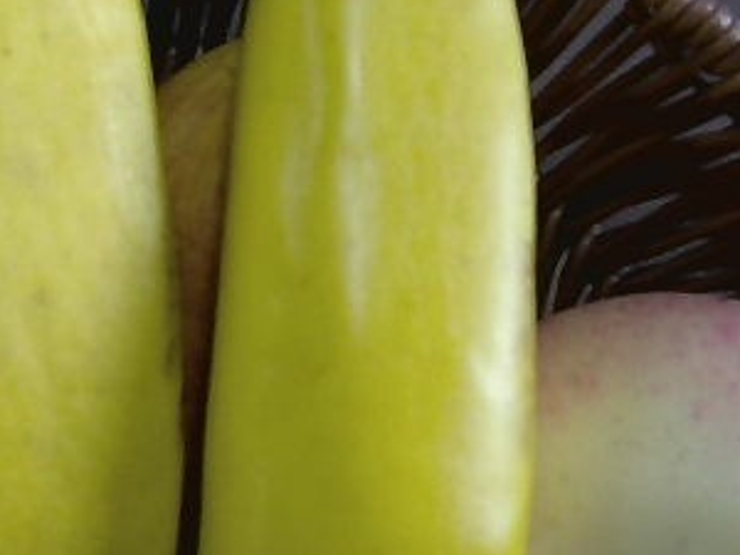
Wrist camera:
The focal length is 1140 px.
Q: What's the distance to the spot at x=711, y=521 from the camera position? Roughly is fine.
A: 6 inches
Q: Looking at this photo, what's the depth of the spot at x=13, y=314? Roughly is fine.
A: 5 inches
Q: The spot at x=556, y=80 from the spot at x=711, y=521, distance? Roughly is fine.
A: 3 inches
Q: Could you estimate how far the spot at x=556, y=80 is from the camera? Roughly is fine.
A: 8 inches
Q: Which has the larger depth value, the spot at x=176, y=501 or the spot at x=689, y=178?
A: The spot at x=689, y=178
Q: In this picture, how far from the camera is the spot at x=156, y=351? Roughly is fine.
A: 5 inches
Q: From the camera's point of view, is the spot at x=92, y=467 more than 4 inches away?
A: Yes
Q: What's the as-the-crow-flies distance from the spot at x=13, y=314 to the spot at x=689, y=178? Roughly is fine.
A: 5 inches
